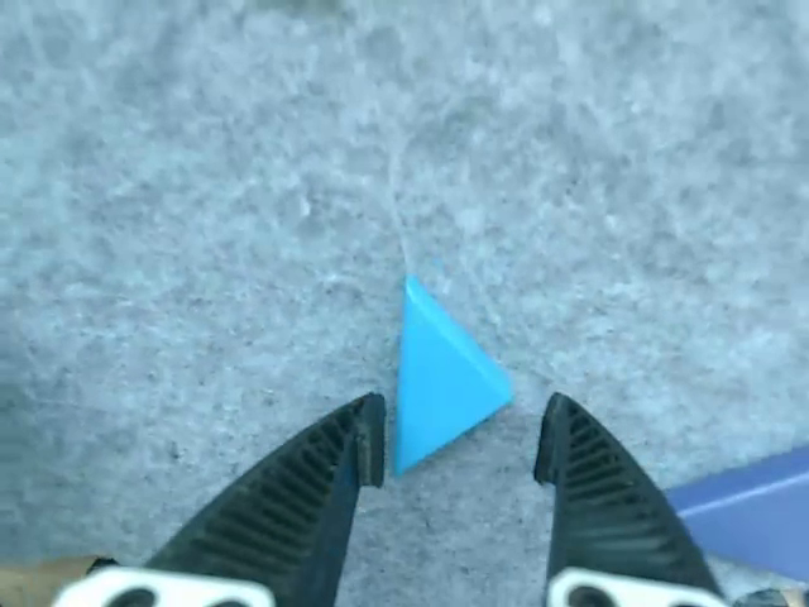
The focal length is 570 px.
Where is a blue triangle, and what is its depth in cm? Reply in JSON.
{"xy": [453, 386], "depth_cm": 11.7}
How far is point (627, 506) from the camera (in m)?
0.090
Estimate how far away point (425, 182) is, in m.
0.112
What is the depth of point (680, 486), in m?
0.137
